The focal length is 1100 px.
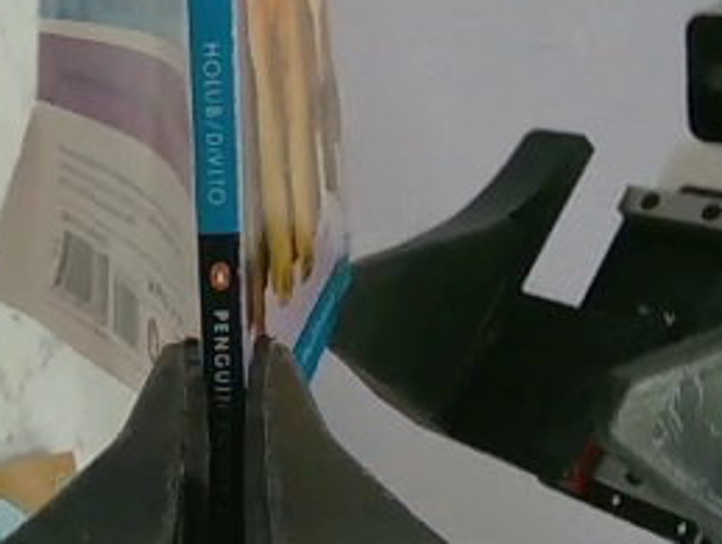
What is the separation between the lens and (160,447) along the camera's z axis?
10.3 centimetres

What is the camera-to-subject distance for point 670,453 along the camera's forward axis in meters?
0.22

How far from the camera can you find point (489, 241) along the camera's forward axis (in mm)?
318

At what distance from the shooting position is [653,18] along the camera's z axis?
34.39 inches

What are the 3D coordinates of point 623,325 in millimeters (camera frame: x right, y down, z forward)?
(72, 14, 313)

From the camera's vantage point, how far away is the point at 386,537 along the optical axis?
0.08 m

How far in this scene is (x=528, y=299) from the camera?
33.2 centimetres

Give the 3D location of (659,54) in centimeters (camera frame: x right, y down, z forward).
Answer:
(23.0, -17.0, 87.0)

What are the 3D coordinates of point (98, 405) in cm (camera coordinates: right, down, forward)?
(-14.7, 7.5, 60.0)

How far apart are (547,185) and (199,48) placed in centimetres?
23.1

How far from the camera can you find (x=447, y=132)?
0.91 metres

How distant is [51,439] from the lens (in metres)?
0.54

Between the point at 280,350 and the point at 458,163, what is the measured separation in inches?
30.66

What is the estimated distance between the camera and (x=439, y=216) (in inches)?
35.71

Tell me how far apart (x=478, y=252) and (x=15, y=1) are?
435mm
